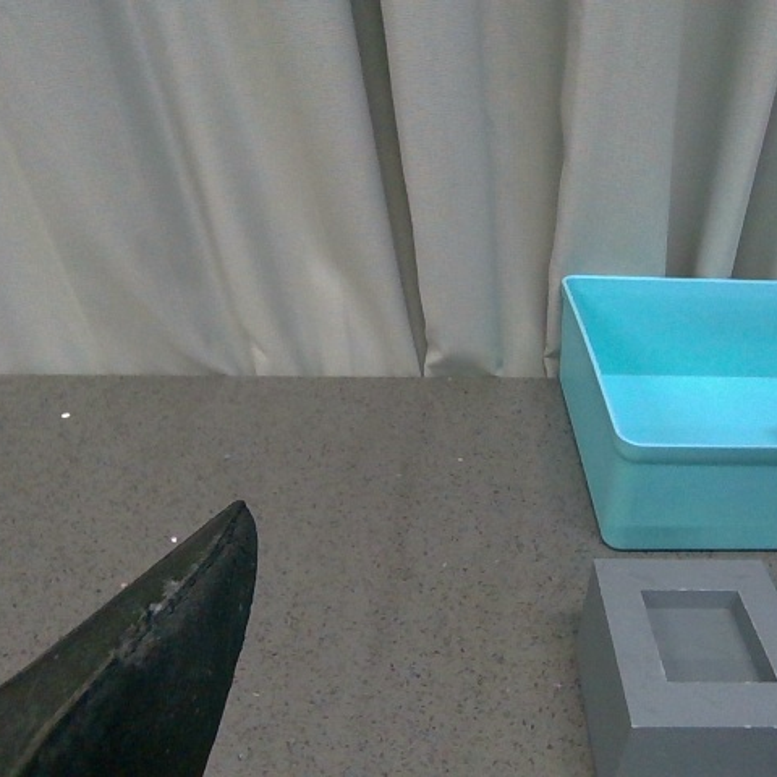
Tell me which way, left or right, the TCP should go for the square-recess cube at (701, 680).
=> right
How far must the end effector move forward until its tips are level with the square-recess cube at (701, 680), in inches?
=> 4.4 in
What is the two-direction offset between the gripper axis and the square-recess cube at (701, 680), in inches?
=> right: 4.0 in and down: 7.6 in
